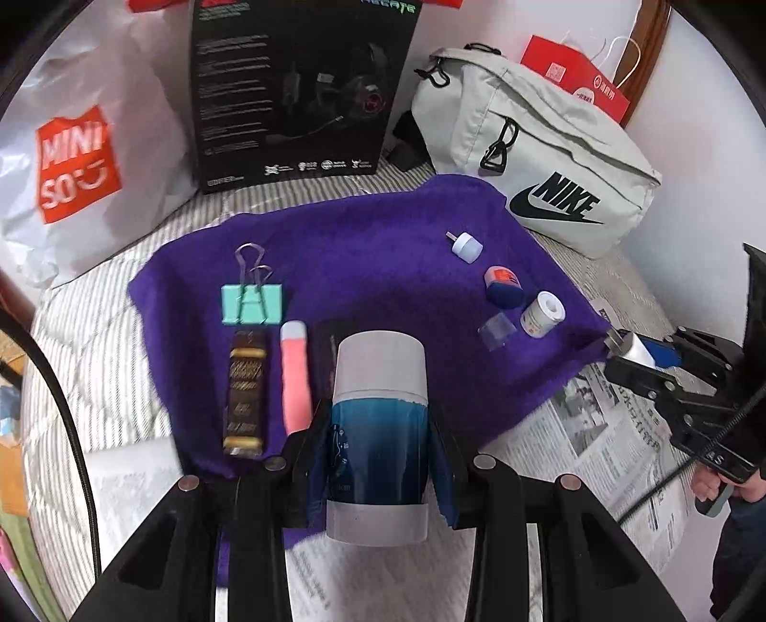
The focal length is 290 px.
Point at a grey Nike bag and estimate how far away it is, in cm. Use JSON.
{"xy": [535, 158], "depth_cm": 25.1}
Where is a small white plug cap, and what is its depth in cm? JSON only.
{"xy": [467, 246], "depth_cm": 24.9}
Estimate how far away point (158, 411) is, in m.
0.150
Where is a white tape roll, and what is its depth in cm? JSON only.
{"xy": [543, 314], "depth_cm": 21.0}
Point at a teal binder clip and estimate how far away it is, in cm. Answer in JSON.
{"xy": [252, 304], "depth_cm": 18.4}
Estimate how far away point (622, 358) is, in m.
0.136
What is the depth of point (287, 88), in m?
0.194
